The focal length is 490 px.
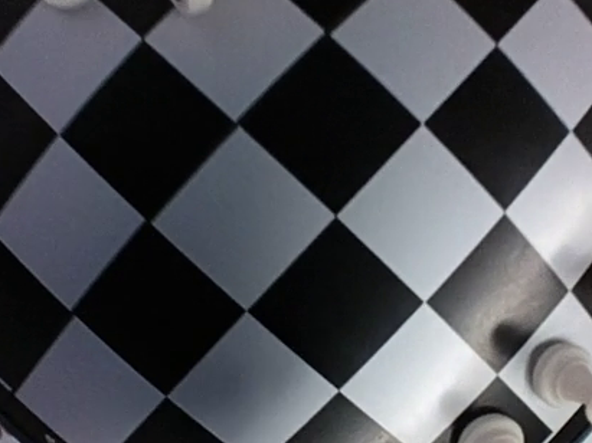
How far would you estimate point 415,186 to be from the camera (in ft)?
0.388

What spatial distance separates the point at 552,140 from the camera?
0.394ft

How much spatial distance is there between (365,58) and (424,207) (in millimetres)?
40

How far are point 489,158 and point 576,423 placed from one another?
88 mm

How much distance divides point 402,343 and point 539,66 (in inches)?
3.28

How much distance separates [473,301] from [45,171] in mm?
114

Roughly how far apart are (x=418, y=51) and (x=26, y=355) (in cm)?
13.0

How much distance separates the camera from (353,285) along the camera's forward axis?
119 millimetres

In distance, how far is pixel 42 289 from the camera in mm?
115

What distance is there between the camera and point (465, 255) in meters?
0.120

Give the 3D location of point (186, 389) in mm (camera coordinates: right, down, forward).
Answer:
(-28, 42, 118)

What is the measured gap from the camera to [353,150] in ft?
0.383

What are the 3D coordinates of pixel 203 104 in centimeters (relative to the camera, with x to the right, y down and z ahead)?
(-2.2, -2.8, 11.4)

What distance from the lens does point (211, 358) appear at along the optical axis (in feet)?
0.387

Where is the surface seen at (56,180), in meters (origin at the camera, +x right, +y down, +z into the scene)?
(-0.060, -0.011, 0.113)

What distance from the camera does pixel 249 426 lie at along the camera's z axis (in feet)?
0.393

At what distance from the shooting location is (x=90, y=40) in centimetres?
11.1

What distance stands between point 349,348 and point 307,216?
0.114 ft
